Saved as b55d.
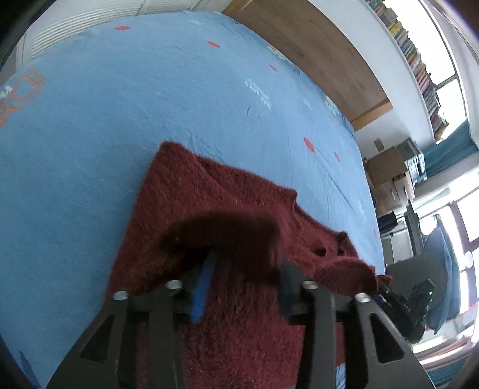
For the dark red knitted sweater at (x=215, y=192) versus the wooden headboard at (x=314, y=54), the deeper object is the wooden headboard.
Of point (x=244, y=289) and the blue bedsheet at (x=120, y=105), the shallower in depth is point (x=244, y=289).
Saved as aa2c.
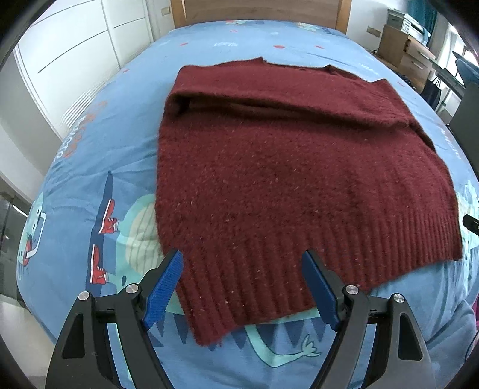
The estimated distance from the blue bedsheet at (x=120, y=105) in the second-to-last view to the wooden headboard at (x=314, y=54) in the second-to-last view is 59.3 inches.
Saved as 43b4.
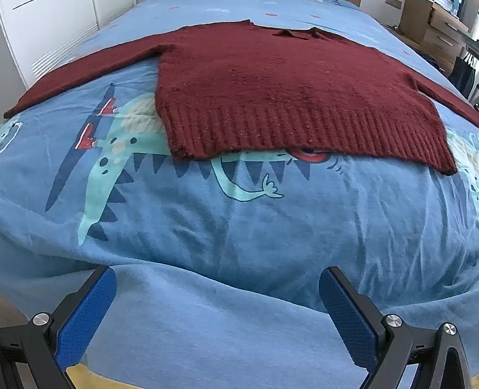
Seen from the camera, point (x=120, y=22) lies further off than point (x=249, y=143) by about 14.8 inches.
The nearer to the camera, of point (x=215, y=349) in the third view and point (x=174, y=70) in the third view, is point (x=215, y=349) in the third view.
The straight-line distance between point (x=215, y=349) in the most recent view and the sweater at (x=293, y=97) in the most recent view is 10.9 inches.
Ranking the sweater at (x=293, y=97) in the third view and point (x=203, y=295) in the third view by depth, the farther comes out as the sweater at (x=293, y=97) in the third view.
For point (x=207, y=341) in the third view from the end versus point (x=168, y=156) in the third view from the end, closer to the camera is point (x=207, y=341) in the third view from the end.
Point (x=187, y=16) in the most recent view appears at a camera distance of 22.7 inches.
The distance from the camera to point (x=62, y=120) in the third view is 11.1 inches.
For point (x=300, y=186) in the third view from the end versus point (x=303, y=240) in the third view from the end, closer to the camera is point (x=303, y=240) in the third view from the end.
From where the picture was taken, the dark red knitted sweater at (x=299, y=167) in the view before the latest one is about 7.5 inches away.
